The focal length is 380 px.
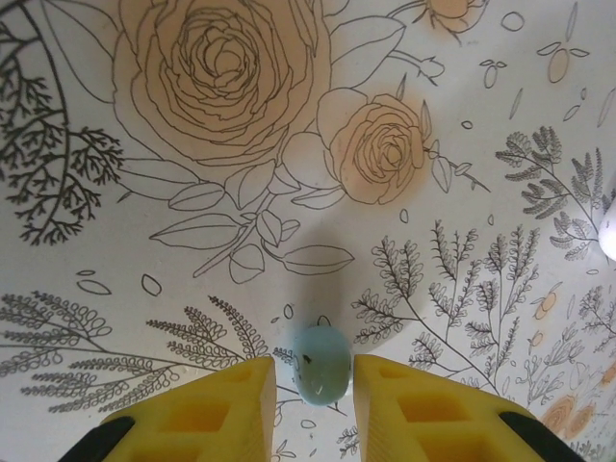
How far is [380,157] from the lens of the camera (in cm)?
9.2

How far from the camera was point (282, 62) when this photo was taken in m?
0.07

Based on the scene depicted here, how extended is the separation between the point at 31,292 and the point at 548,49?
139mm

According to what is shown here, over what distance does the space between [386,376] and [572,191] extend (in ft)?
0.36

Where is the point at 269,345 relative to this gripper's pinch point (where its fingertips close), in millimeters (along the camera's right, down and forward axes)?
(-12, -6, 5)

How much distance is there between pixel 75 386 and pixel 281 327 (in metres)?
0.05

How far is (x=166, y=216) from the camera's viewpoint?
74mm

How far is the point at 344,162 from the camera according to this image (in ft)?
0.29

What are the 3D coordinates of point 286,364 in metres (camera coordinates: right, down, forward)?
(-0.007, 0.037, 0.103)

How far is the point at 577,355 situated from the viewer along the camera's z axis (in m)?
0.20

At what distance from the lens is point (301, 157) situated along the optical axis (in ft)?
0.27

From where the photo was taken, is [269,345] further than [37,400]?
Yes

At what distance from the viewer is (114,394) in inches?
3.25

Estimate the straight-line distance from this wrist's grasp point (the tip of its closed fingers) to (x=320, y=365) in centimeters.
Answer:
0.3

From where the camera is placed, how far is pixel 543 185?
128 millimetres

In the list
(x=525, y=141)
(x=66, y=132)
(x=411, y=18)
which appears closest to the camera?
(x=66, y=132)

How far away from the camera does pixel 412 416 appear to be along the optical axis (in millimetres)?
72

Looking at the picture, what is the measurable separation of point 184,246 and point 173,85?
3.1 centimetres

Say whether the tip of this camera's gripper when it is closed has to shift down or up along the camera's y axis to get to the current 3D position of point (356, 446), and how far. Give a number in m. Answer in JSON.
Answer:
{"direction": "down", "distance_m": 0.042}

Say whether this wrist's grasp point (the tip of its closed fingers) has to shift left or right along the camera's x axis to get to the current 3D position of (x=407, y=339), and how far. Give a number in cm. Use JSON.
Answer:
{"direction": "right", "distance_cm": 3.1}

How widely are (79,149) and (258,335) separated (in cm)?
5.8

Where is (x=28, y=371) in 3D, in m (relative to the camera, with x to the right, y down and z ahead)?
(-0.055, 0.027, 0.072)

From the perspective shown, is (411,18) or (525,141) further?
(525,141)

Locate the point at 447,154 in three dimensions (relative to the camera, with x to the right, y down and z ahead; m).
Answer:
(0.037, -0.021, 0.102)

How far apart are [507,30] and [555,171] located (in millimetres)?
57

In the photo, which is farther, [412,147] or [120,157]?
[412,147]

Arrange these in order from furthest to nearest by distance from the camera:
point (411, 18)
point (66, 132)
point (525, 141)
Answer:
1. point (525, 141)
2. point (411, 18)
3. point (66, 132)
